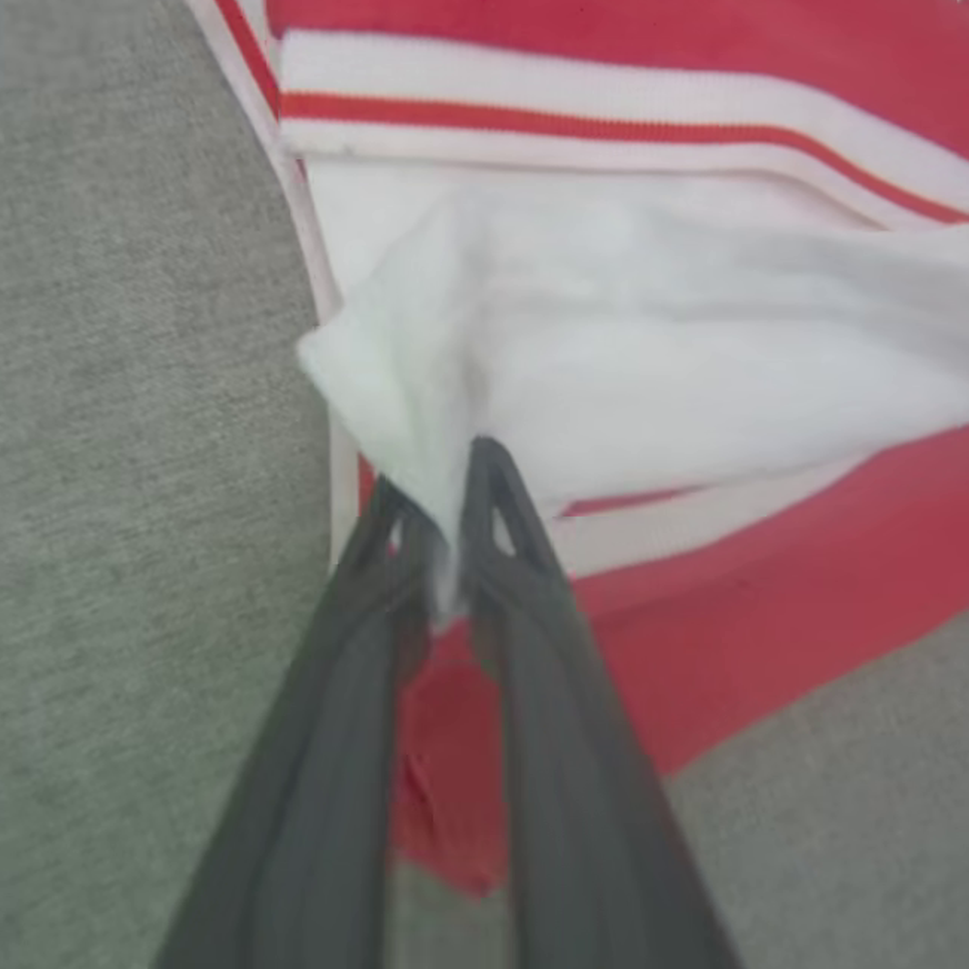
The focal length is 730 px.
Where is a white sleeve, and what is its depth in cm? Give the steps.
Location: (718, 331)
Edges: (744, 194), (803, 472)
Size in pixels = √((803 - 744)² + (472 - 194)²) = 284 px
Actual size ≈ 5.1 cm
Distance = focal length × actual size / size in pixels = 730 × 5.1 / 284 = 13.1 cm
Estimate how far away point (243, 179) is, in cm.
13.5
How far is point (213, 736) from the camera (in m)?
0.114
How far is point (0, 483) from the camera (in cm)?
11.6
